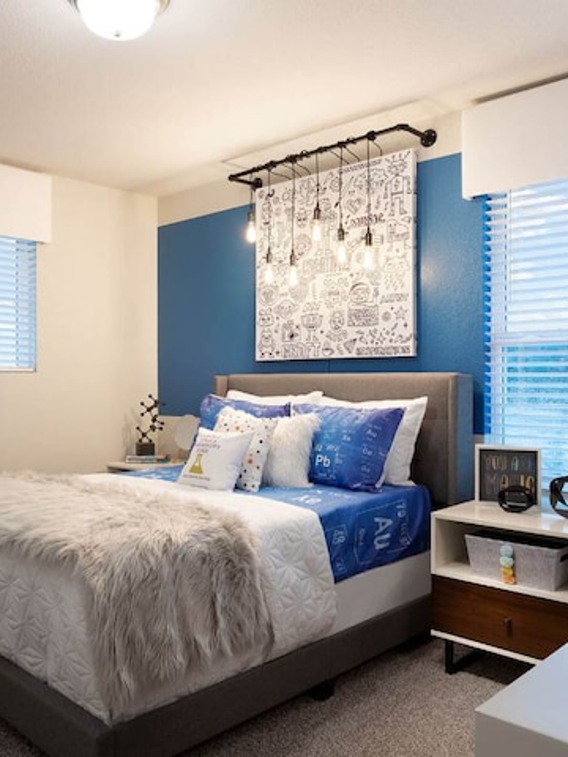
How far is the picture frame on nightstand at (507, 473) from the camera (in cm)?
293.9
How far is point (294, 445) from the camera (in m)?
3.168
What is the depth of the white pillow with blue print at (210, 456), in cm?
304.7
